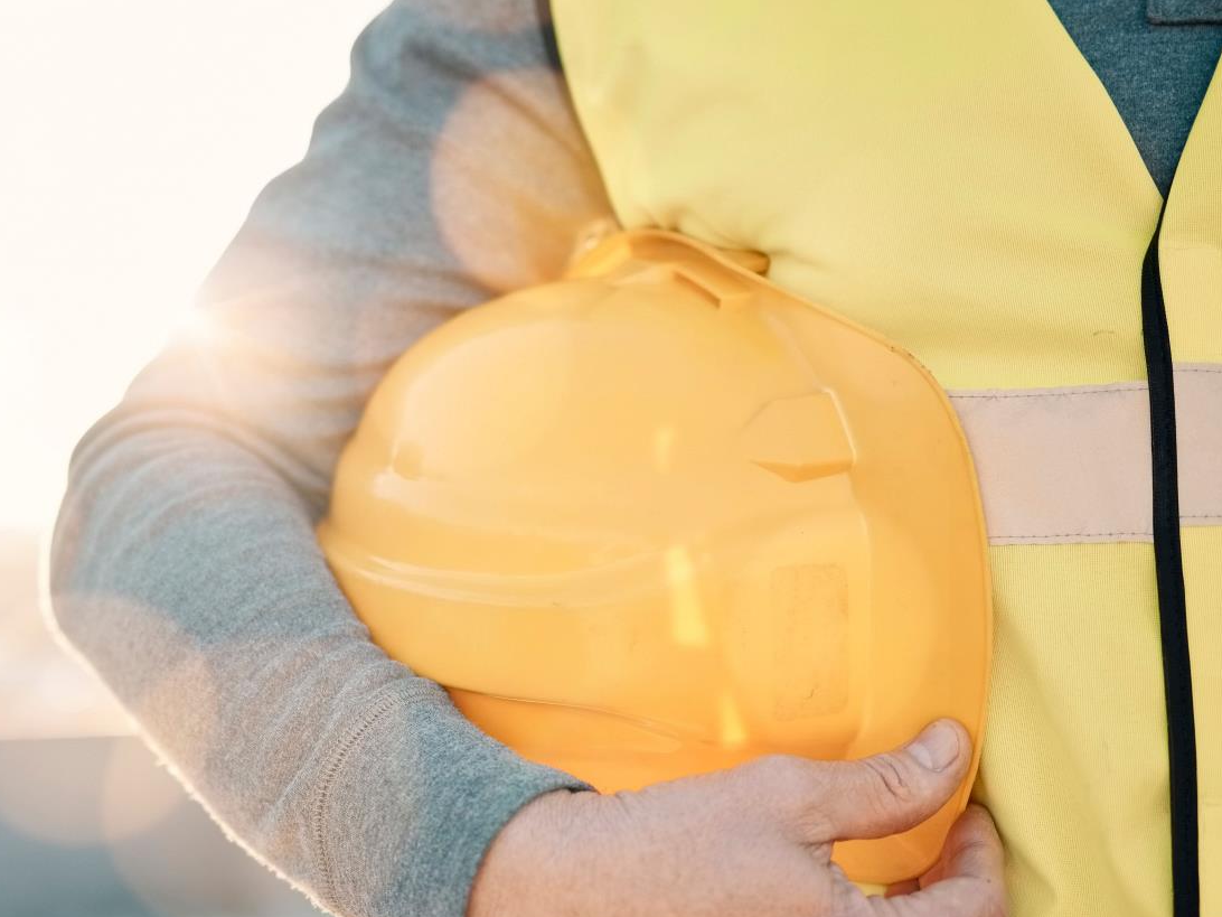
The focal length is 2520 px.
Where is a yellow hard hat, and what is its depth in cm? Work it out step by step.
Location: (674, 526)
Edges: (360, 423), (987, 634)
Size in the image = √((987 − 360)² + (634 − 423)²) = 662 px
Actual size ≈ 18.5 cm
Depth = focal length × actual size / size in the image = 2520 × 18.5 / 662 = 70.4 cm
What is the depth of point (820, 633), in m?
0.68
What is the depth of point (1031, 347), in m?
0.69
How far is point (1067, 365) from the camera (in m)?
0.69
